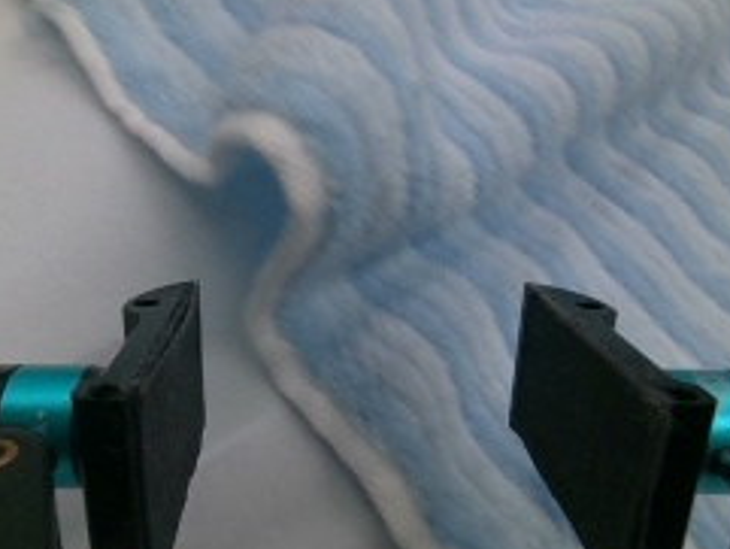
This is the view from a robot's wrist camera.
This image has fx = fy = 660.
The depth offset of the spot at (107,34) relative to the spot at (410,289) is 3 centimeters.
From the lens, the spot at (149,238) is about 13 centimeters away.
From the viewpoint of this photo, the spot at (486,304) is 13 centimeters away.
The distance from the camera to the spot at (467,505) comes out to 12 centimeters.
The straight-line distance between the spot at (107,34) and the spot at (149,238) is 6 centimeters.
Seen from the camera, the spot at (10,138) lies at a depth of 14 centimeters.
From where the picture was taken, the spot at (234,165) is about 14 centimeters away.
